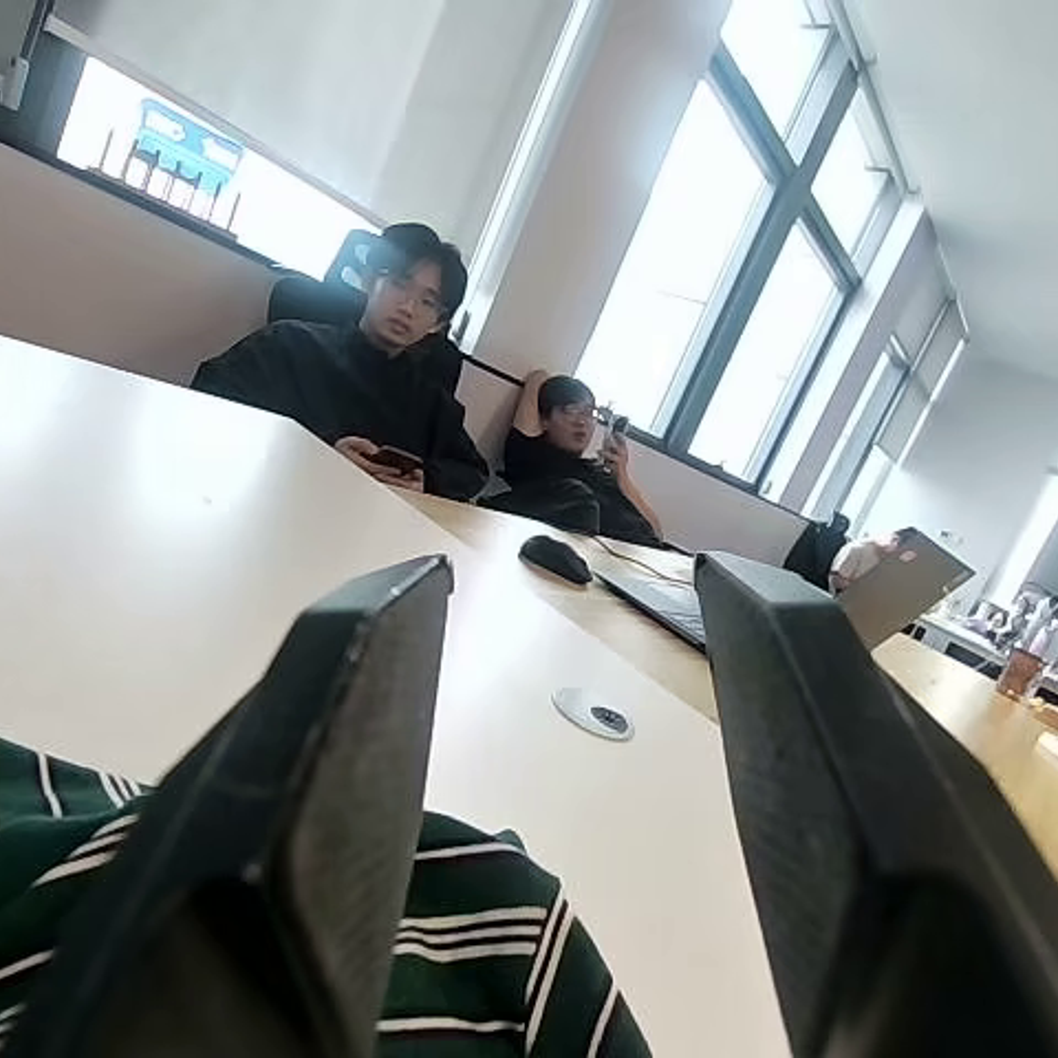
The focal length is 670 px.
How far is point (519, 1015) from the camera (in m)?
0.181
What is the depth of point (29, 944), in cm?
15.5
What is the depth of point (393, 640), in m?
0.076
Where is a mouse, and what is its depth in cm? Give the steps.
Pixel: (543, 552)
Opposite edges: (524, 542), (590, 573)
Span in the image = sqrt((590 - 524)^2 + (573 - 542)^2) = 73 px
True span: about 9.7 cm
Depth = focal length * true span / span in the image = 670 * 9.7 / 73 = 89.0 cm
